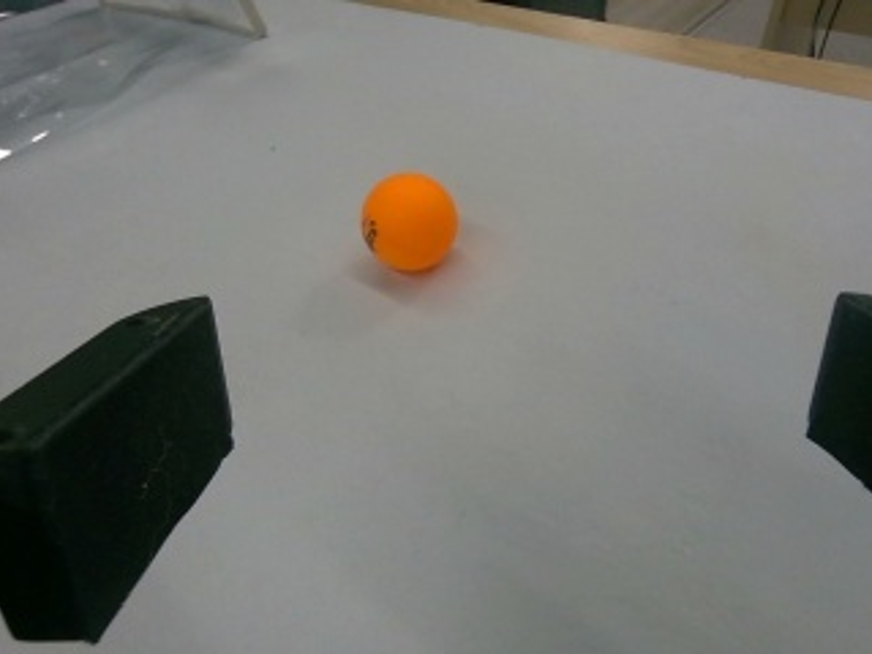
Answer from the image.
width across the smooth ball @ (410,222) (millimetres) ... 39
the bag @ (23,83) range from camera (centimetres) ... 42.6
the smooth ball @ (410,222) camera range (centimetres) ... 23.3
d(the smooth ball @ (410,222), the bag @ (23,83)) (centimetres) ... 38.3
